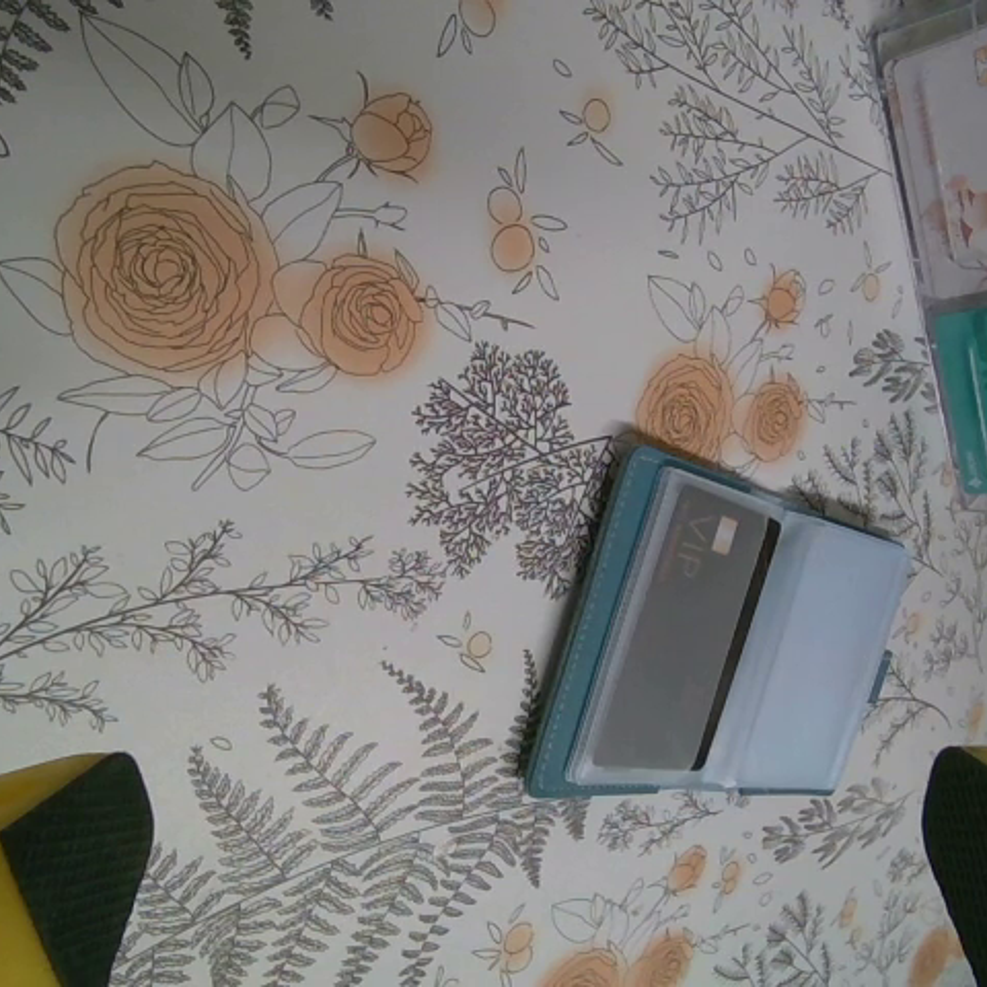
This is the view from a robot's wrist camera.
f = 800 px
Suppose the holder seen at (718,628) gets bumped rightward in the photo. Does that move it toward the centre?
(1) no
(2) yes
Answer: (1)
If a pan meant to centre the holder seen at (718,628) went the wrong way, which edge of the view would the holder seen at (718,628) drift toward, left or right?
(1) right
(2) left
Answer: (1)
